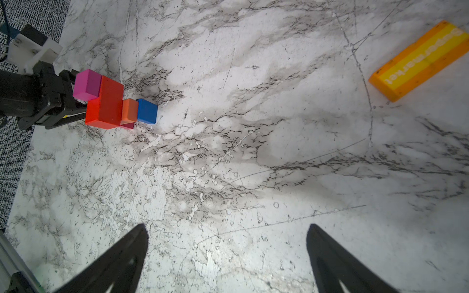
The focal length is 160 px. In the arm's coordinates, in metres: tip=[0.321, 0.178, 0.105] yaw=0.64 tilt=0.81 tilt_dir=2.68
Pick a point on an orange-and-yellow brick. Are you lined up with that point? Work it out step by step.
Orange-and-yellow brick: at (419, 60)
Spot straight below the gripper: (262, 209)
Offset right in the image ≈ 0.135 m
Offset up in the image ≈ 0.115 m
Image right, in the arm's axes = (cos(yaw), sin(yaw)) = (cos(0.64), sin(0.64)) = (0.802, 0.597)
Image up, in the arm's axes = (-sin(yaw), cos(yaw)) = (-0.597, 0.802)
Move = offset right · image right + offset up · image up = 0.135 · (0.802, 0.597) + 0.115 · (-0.597, 0.802) = (0.040, 0.173) m
Goal = tip + move = (0.321, 0.178) + (0.040, 0.173) = (0.361, 0.351) m
Distance to move = √(0.040² + 0.173²) = 0.178 m
Lined up (within 0.02 m)? 0.178 ≥ 0.02, so no
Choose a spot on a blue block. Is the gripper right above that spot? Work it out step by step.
Blue block: at (147, 111)
Spot straight below the gripper: (262, 209)
Offset right in the image ≈ -0.168 m
Offset up in the image ≈ 0.126 m
Image right, in the arm's axes = (cos(yaw), sin(yaw)) = (cos(0.64), sin(0.64)) = (0.802, 0.597)
Image up, in the arm's axes = (-sin(yaw), cos(yaw)) = (-0.597, 0.802)
Move = offset right · image right + offset up · image up = -0.168 · (0.802, 0.597) + 0.126 · (-0.597, 0.802) = (-0.210, 0.001) m
Goal = tip + move = (0.321, 0.178) + (-0.210, 0.001) = (0.111, 0.179) m
Distance to move = √((-0.210)² + 0.001²) = 0.210 m
Lined up (within 0.02 m)? 0.210 ≥ 0.02, so no
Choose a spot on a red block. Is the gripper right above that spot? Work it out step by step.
Red block: at (109, 102)
Spot straight below the gripper: (262, 209)
Offset right in the image ≈ -0.186 m
Offset up in the image ≈ 0.126 m
Image right, in the arm's axes = (cos(yaw), sin(yaw)) = (cos(0.64), sin(0.64)) = (0.802, 0.597)
Image up, in the arm's axes = (-sin(yaw), cos(yaw)) = (-0.597, 0.802)
Move = offset right · image right + offset up · image up = -0.186 · (0.802, 0.597) + 0.126 · (-0.597, 0.802) = (-0.224, -0.010) m
Goal = tip + move = (0.321, 0.178) + (-0.224, -0.010) = (0.097, 0.168) m
Distance to move = √((-0.224)² + (-0.010)²) = 0.224 m
Lined up (within 0.02 m)? 0.224 ≥ 0.02, so no
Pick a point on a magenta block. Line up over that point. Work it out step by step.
Magenta block: at (86, 85)
Spot straight below the gripper: (262, 209)
Offset right in the image ≈ -0.188 m
Offset up in the image ≈ 0.135 m
Image right, in the arm's axes = (cos(yaw), sin(yaw)) = (cos(0.64), sin(0.64)) = (0.802, 0.597)
Image up, in the arm's axes = (-sin(yaw), cos(yaw)) = (-0.597, 0.802)
Move = offset right · image right + offset up · image up = -0.188 · (0.802, 0.597) + 0.135 · (-0.597, 0.802) = (-0.231, -0.004) m
Goal = tip + move = (0.321, 0.178) + (-0.231, -0.004) = (0.090, 0.174) m
Distance to move = √((-0.231)² + (-0.004)²) = 0.231 m
Lined up before moving (within 0.02 m)? 0.231 ≥ 0.02, so no
